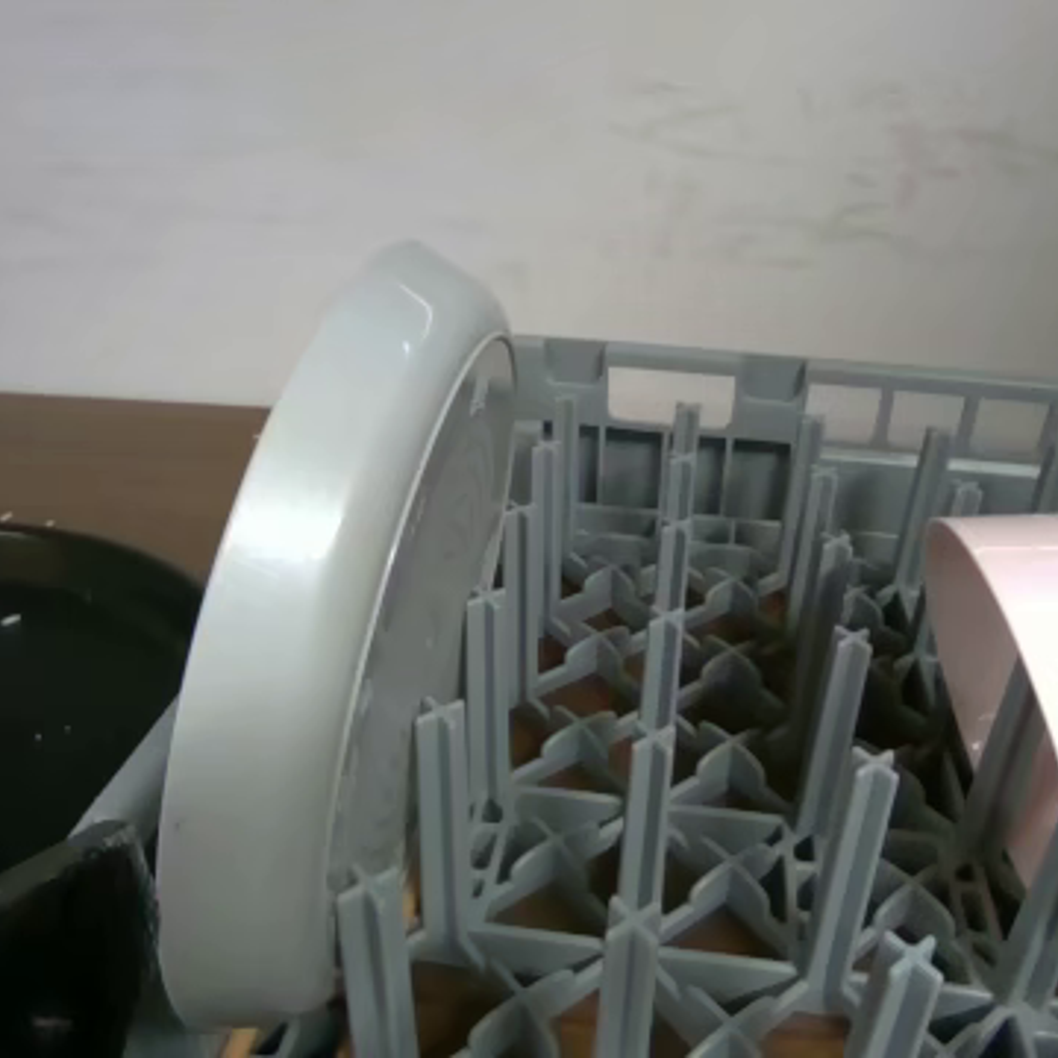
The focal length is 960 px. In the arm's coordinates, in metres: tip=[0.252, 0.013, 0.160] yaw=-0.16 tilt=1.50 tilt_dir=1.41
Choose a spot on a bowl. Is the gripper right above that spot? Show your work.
Bowl: at (330, 648)
Spot straight below the gripper: below the image
Gap right in the image ~ -0.043 m
Gap up in the image ~ 0.059 m
Image right, in the arm's axes = (cos(yaw), sin(yaw)) = (cos(-0.16), sin(-0.16)) = (0.987, -0.159)
Image up, in the arm's axes = (-sin(yaw), cos(yaw)) = (0.159, 0.987)
Move = gap right * image right + gap up * image up = -0.043 * (0.987, -0.159) + 0.059 * (0.159, 0.987) = (-0.033, 0.065) m
Goal = tip + move = (0.252, 0.013) + (-0.033, 0.065) = (0.219, 0.078) m
Distance to move = sqrt((-0.033)**2 + 0.065**2) = 0.073 m
Lined up (within 0.02 m)? 0.073 >= 0.02, so no
